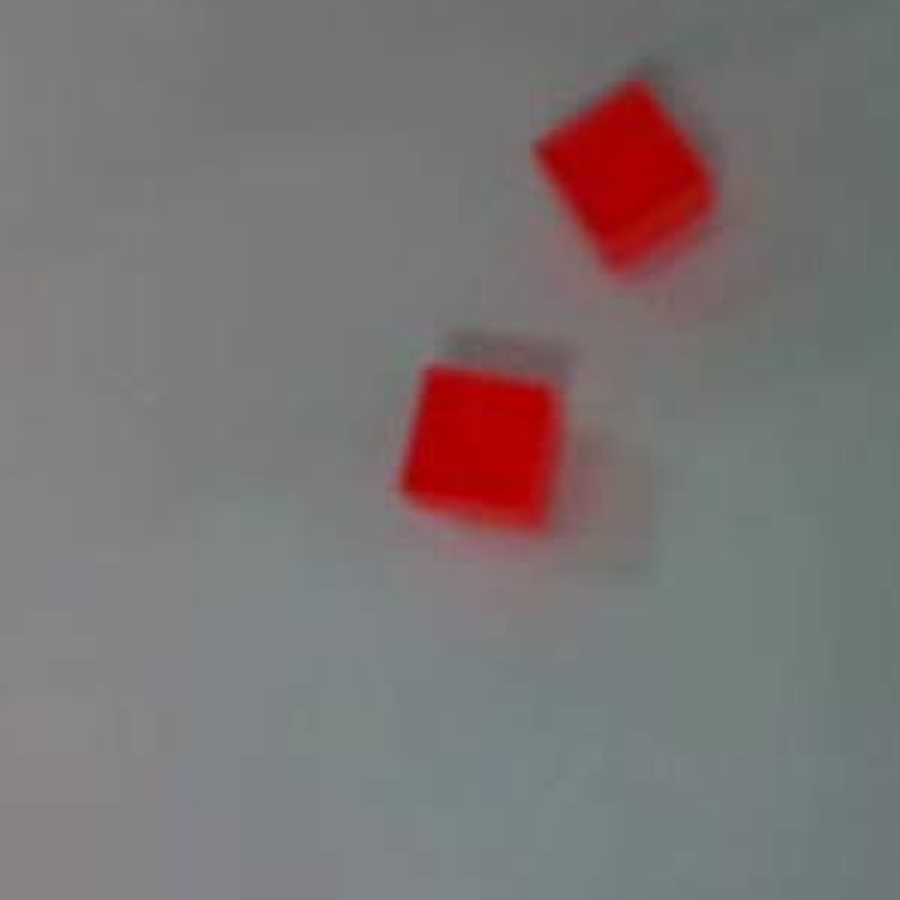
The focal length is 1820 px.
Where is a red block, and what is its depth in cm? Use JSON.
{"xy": [618, 161], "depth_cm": 22.1}
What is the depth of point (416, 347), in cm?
22.7
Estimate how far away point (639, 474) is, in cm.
22.2
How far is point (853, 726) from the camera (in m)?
0.21
